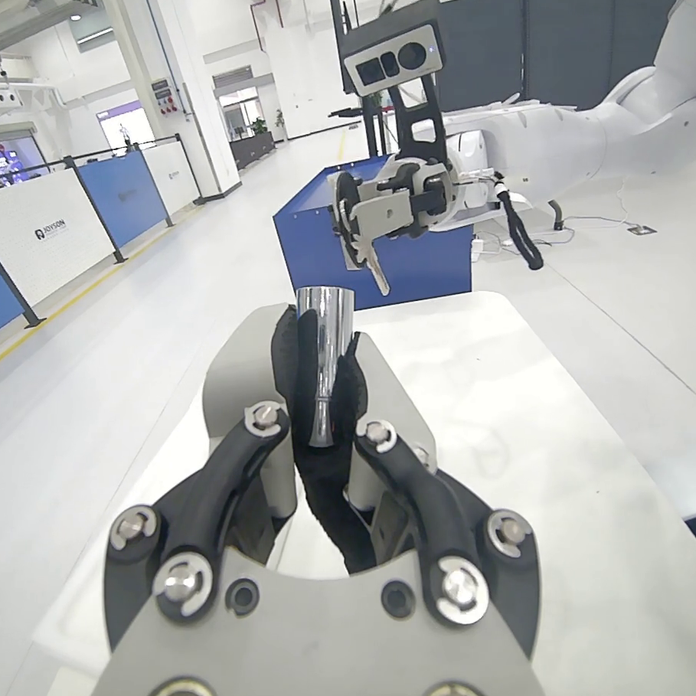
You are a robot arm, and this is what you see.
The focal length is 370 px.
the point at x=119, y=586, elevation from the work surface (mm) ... 311
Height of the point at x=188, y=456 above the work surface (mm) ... 26
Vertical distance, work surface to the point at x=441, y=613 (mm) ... 305
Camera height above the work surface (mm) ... 372
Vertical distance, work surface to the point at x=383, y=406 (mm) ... 304
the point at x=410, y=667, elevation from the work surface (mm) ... 304
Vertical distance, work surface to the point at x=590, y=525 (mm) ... 0
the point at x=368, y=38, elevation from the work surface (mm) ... 411
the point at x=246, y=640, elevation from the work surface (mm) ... 309
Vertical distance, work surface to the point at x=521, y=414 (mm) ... 0
